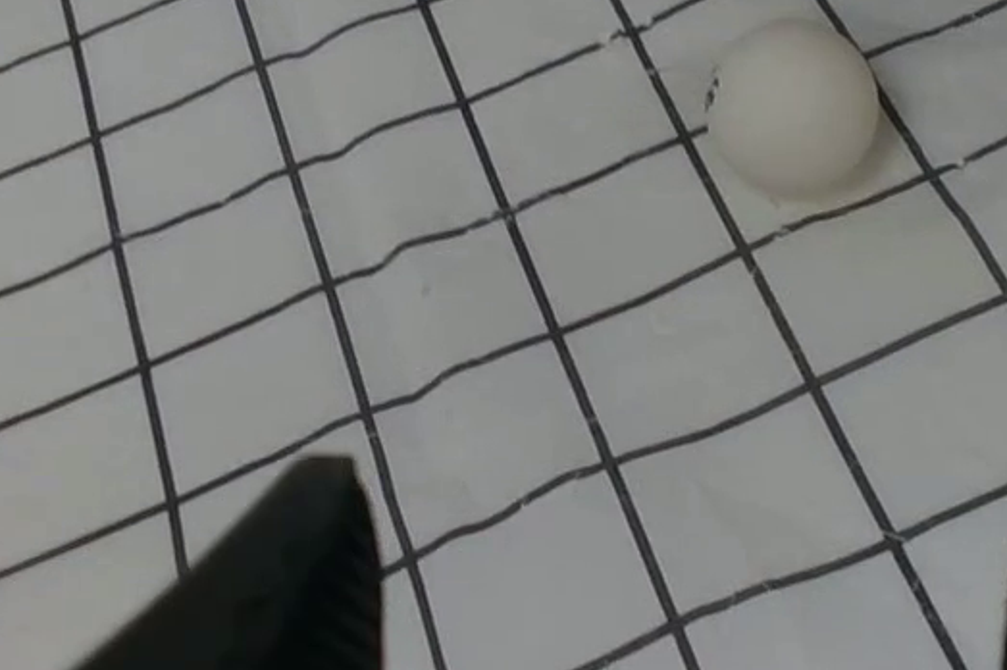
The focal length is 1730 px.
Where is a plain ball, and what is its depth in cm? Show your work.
Position in the image: (796, 89)
Edge pixels: (714, 69), (871, 147)
Apparent size = √((871 - 714)² + (147 - 69)²) = 175 px
Physical size ≈ 4.0 cm
Distance = focal length × physical size / apparent size = 1730 × 4.0 / 175 = 39.5 cm
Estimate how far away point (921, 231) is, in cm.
39.8
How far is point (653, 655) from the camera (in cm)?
34.9
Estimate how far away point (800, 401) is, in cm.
37.8
